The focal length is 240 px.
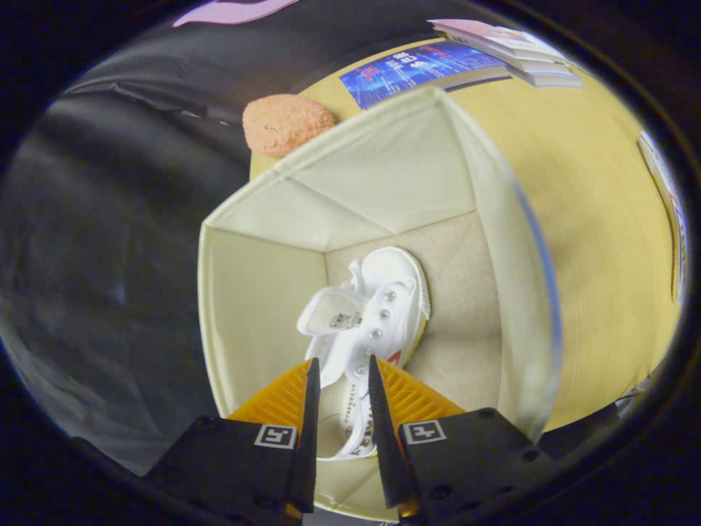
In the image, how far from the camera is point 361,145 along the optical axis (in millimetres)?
121

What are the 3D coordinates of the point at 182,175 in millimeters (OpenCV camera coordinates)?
(-435, -270, 475)

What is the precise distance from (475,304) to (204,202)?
63.5 centimetres

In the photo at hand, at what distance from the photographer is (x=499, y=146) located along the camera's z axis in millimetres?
216

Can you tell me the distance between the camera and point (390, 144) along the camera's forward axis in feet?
0.399

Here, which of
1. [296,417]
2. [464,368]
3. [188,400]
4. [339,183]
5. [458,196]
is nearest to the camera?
[296,417]

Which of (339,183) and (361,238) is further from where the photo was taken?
(361,238)

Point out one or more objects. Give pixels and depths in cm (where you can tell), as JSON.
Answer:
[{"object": "blue book", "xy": [417, 69]}, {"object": "white sneaker", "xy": [380, 307]}, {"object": "cream storage box", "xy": [264, 307], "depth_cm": 22.8}, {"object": "beige box floor", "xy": [461, 293], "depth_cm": 22.5}, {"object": "orange fuzzy ball", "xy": [287, 123], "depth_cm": 29.5}, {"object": "table", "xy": [585, 220]}]

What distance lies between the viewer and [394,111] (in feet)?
0.310

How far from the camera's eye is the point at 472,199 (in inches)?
7.60

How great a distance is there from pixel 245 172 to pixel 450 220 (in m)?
0.642

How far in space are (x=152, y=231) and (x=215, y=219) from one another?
0.384 m

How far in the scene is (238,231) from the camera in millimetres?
220

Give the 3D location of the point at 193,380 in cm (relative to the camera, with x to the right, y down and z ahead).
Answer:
(-35.6, 30.1, 39.2)

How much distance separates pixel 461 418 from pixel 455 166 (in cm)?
16.7

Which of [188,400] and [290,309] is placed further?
[188,400]

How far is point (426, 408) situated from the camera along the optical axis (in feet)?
0.270

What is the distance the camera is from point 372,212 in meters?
0.210
